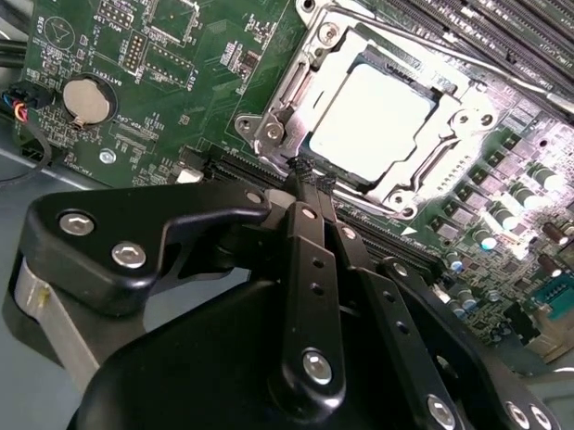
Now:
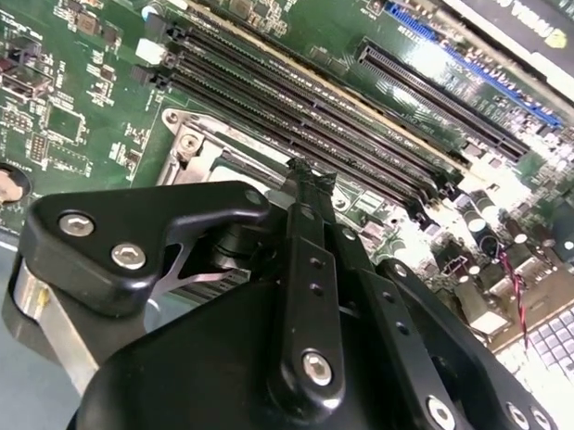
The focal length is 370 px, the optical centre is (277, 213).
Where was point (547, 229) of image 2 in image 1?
out of view
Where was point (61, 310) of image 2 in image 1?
on the gripper
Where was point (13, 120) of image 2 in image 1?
[110, 13]
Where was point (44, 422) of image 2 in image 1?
hidden
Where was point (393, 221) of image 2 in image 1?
[542, 144]
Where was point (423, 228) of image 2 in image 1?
out of view
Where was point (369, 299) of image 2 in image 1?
on the gripper
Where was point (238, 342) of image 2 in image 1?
on the gripper
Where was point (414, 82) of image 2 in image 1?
out of view
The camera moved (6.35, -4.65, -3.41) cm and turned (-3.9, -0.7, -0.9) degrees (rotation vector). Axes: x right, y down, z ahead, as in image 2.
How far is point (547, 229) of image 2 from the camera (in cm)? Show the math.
Same point in image 1: out of view, so can't triangulate
Depth ≈ 19.4 cm
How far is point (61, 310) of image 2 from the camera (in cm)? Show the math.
Same point in image 1: it moves with the camera, so can't triangulate
Depth ≈ 6.8 cm
